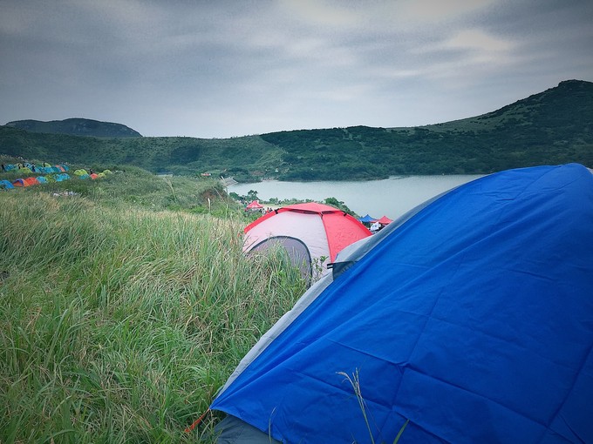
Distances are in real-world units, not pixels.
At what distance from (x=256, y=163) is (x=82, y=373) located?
39490mm

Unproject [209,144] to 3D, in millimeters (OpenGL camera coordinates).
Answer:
(-11706, 10529, -44906)

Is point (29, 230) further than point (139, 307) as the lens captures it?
Yes

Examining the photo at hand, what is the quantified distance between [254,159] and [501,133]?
27.5 metres

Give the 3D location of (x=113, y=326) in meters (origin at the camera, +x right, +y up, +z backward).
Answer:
(-1.41, -0.81, -2.58)

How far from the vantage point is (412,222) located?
2.49 meters

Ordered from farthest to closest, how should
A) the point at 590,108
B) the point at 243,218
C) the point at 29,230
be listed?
1. the point at 590,108
2. the point at 243,218
3. the point at 29,230

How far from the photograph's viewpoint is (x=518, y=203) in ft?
6.80

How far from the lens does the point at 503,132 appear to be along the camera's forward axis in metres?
22.9

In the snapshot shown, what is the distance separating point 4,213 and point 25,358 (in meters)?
3.67

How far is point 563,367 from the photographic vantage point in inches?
53.0

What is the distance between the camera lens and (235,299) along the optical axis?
10.1ft

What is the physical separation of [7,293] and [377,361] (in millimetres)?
2954

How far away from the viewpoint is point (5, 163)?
2673 cm

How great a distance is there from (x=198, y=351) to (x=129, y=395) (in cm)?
63

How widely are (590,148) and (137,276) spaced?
17.5 m

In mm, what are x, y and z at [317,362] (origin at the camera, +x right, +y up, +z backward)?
(115, -758, -1791)

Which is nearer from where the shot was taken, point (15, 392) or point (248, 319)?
point (15, 392)

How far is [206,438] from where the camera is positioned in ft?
5.85

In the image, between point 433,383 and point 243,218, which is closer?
point 433,383

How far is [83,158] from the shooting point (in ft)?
124

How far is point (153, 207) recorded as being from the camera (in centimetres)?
1084

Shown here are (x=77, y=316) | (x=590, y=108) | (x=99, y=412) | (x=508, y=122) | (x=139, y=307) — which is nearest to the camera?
(x=99, y=412)
